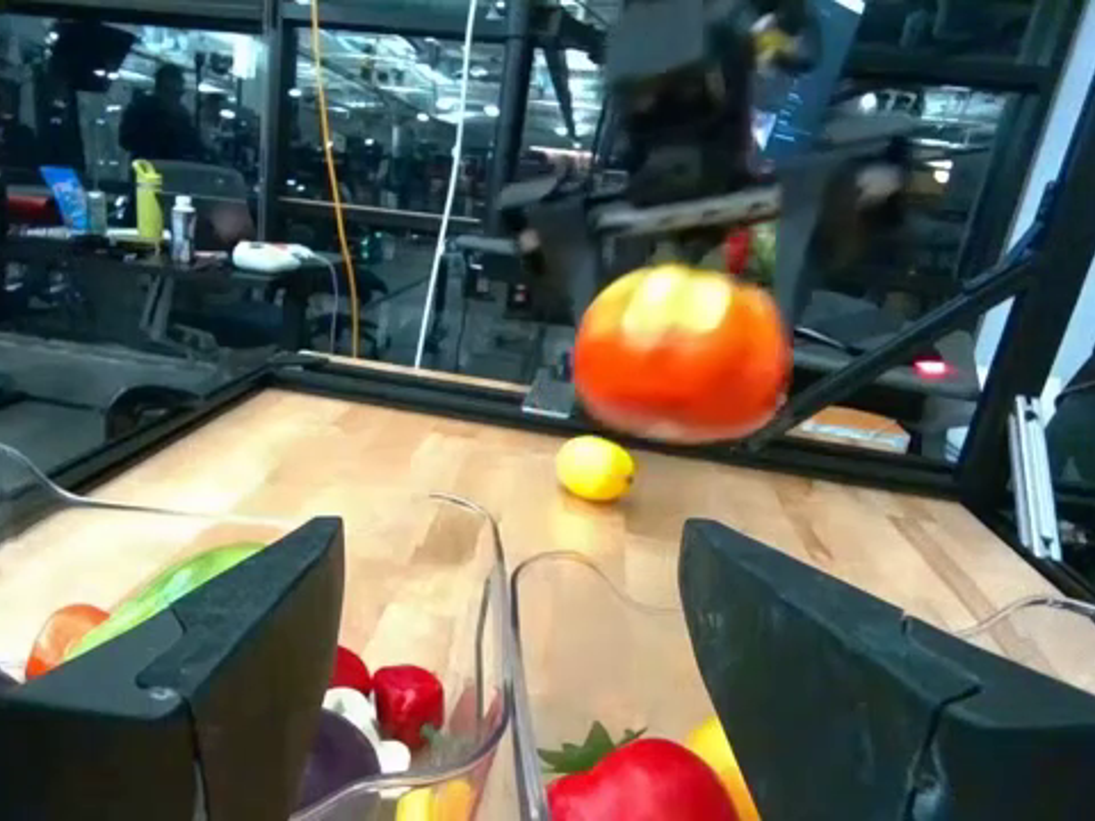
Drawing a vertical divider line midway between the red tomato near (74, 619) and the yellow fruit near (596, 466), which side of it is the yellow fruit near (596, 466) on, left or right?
Right.

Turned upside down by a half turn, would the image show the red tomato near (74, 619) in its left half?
No.

